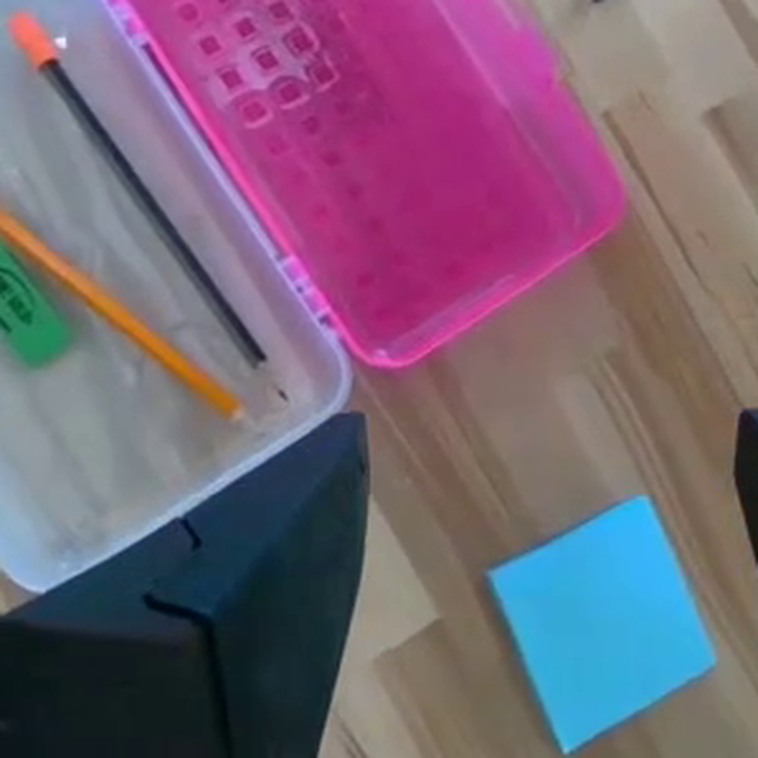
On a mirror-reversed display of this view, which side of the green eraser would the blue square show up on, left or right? left
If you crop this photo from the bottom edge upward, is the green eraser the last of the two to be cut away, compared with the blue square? yes
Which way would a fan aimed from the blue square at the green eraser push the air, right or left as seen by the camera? left
